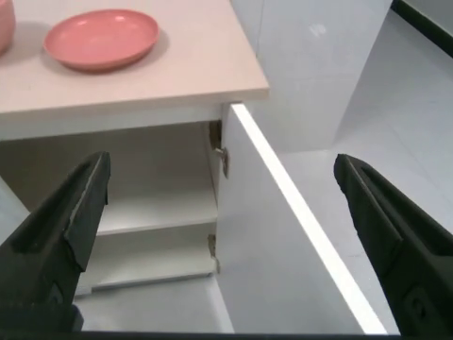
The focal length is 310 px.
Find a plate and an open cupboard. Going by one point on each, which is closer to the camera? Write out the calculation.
Plate: at (102, 38), depth ≈ 48.1 cm
Open cupboard: at (137, 197), depth ≈ 72.9 cm
Compare the depths: 48.1 < 72.9
Closer: plate
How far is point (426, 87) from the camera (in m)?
1.634
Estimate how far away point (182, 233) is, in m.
0.961
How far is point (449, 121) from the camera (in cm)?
148.1
